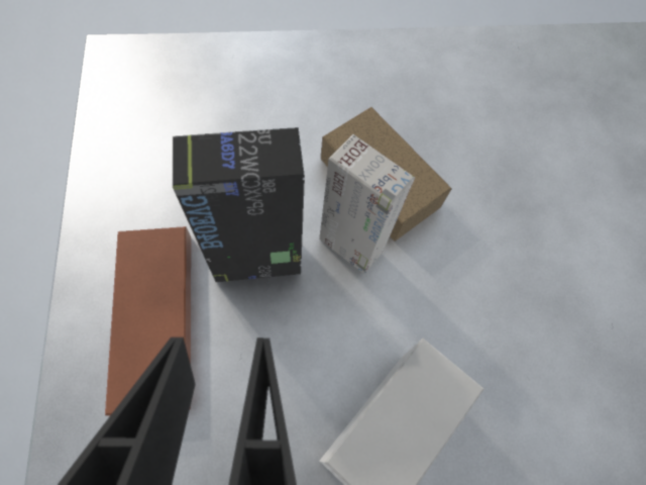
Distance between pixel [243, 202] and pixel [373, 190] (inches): 2.0
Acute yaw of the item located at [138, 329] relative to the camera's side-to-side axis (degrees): 84
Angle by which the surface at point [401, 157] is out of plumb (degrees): 90
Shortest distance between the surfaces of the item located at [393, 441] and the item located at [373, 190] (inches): 1.9
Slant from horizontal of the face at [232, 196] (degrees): 90
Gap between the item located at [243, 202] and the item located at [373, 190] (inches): 0.5
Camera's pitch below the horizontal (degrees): 66
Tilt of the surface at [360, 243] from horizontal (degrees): 90
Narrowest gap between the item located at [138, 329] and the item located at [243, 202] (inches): 0.5
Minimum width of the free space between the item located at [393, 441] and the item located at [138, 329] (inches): 2.6
